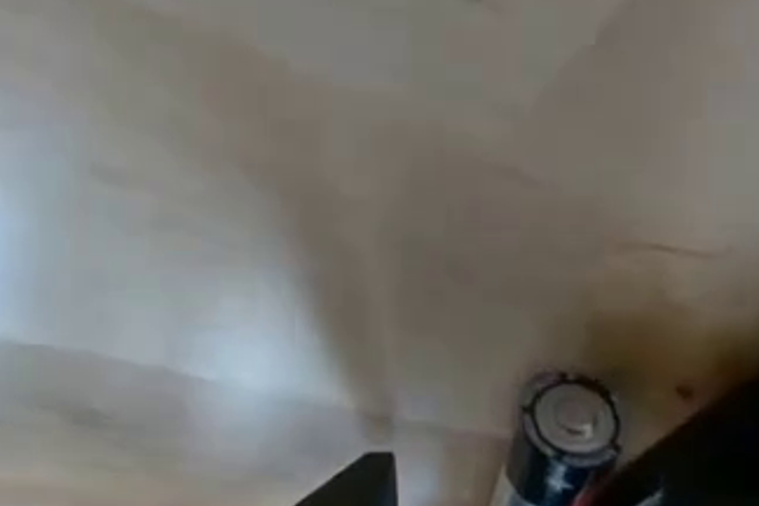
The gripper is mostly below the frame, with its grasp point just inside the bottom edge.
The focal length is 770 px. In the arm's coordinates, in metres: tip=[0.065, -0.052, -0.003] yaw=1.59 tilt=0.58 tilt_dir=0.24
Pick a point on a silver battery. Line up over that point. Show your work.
Silver battery: at (544, 488)
Going straight down, the gripper lands at: (528, 493)
Error right in the image ≈ 0.002 m
Error up in the image ≈ 0.003 m
Image right, in the arm's axes = (cos(yaw), sin(yaw)) = (cos(1.59), sin(1.59)) = (-0.019, 1.000)
Image up, in the arm's axes = (-sin(yaw), cos(yaw)) = (-1.000, -0.019)
Move = error right × image right + error up × image up = 0.002 × (-0.019, 1.000) + 0.003 × (-1.000, -0.019) = (-0.003, 0.002) m
Target = tip + move = (0.065, -0.052) + (-0.003, 0.002) = (0.062, -0.050) m
Length of the move = √((-0.003)² + 0.002²) = 0.004 m
Lined up before moving (within 0.02 m)? 0.004 < 0.02, so yes
